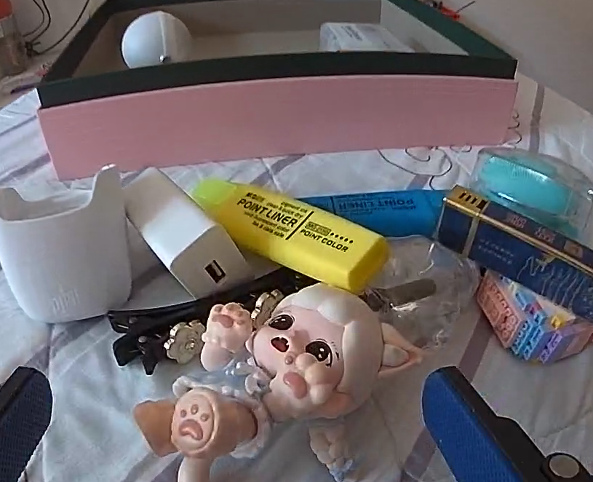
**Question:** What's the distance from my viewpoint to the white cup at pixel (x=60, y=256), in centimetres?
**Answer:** Roughly 14.0 centimetres.

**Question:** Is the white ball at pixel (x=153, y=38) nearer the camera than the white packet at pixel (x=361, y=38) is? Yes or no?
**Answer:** yes

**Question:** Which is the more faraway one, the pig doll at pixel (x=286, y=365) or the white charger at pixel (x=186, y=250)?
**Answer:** The white charger.

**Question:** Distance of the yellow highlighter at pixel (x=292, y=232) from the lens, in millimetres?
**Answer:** Depth: 158 millimetres.

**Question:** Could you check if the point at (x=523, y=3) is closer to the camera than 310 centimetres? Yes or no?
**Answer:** yes

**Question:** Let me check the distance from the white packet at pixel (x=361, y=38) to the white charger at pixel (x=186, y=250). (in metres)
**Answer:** approx 0.245 metres

